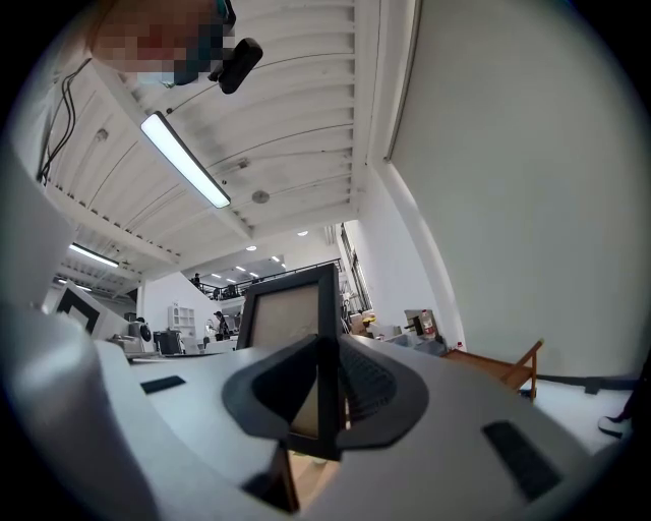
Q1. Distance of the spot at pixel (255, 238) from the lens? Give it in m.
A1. 2.552 meters

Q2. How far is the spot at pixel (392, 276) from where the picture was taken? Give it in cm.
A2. 187.6 centimeters

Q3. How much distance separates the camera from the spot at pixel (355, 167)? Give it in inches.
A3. 71.4 inches

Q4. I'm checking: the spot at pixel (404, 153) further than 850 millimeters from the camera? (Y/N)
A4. Y

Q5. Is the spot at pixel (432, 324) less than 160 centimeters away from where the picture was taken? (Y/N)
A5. Y

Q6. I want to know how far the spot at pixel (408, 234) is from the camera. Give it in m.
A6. 1.259 meters

